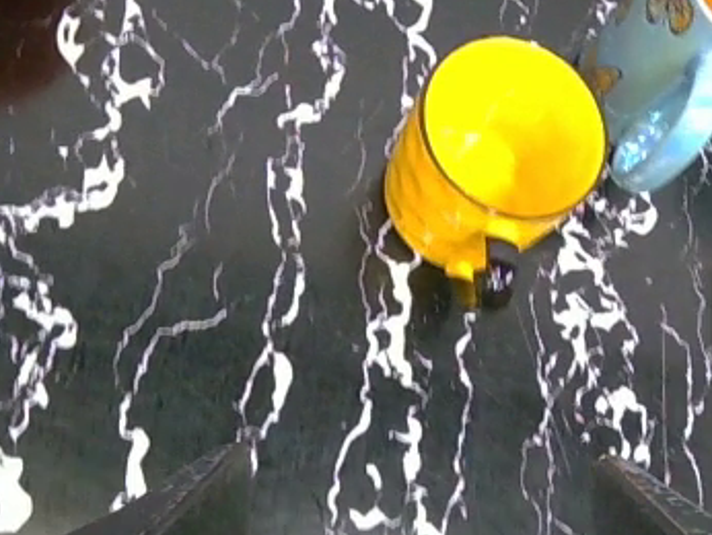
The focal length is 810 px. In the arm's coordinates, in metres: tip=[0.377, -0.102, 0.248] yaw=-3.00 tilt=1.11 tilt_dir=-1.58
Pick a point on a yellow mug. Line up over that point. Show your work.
Yellow mug: at (503, 138)
Where the gripper would land: (282, 516)
Offset right in the picture ≈ 0.099 m
Offset up in the picture ≈ 0.193 m
Picture right, in the arm's axes = (cos(yaw), sin(yaw)) = (cos(-3.00), sin(-3.00)) = (-0.990, -0.141)
Picture up, in the arm's axes = (-sin(yaw), cos(yaw)) = (0.141, -0.990)
Move = offset right · picture right + offset up · picture up = 0.099 · (-0.990, -0.141) + 0.193 · (0.141, -0.990) = (-0.071, -0.205) m
New position = tip + move = (0.377, -0.102) + (-0.071, -0.205) = (0.306, -0.307) m
Length of the move = √((-0.071)² + (-0.205)²) = 0.217 m
Lined up already (within 0.02 m)? 0.217 ≥ 0.02, so no
